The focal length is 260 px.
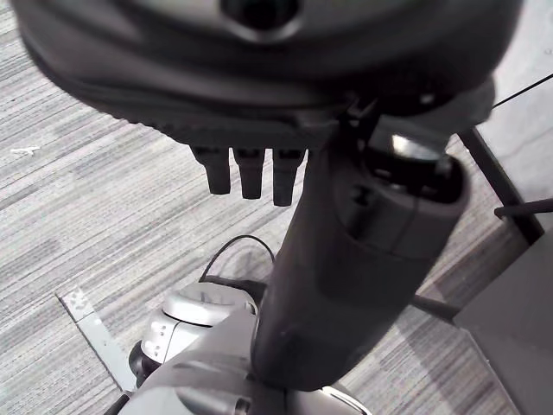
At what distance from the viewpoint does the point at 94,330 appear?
1.814ft

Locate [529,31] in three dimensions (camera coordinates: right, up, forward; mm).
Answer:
(504, 371, 510)

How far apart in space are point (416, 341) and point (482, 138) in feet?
1.867

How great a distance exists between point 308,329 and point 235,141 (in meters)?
0.073

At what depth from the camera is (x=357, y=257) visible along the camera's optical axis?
0.239 feet

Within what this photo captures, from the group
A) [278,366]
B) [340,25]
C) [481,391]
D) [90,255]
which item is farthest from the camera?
[481,391]

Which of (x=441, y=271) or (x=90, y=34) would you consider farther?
(x=441, y=271)

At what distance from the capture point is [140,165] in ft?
1.923

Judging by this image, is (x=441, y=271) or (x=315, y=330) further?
(x=441, y=271)

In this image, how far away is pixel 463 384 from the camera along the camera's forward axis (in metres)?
0.643

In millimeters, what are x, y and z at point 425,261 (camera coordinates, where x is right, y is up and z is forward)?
(40, -12, 71)

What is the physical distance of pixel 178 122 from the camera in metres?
0.062

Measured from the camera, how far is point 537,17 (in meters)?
0.487

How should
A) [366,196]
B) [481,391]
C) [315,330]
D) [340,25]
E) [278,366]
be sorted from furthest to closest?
1. [481,391]
2. [278,366]
3. [315,330]
4. [366,196]
5. [340,25]

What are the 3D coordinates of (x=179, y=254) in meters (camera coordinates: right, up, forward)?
(-0.215, -0.082, 0.573)

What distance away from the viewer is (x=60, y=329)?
0.541 metres

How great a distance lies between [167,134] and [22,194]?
2.264 feet

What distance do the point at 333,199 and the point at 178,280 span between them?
0.567 meters

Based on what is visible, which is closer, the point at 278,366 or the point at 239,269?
the point at 278,366

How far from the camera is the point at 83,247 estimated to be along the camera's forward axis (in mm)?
553

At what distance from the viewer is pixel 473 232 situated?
0.720 meters

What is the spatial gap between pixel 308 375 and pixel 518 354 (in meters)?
0.359
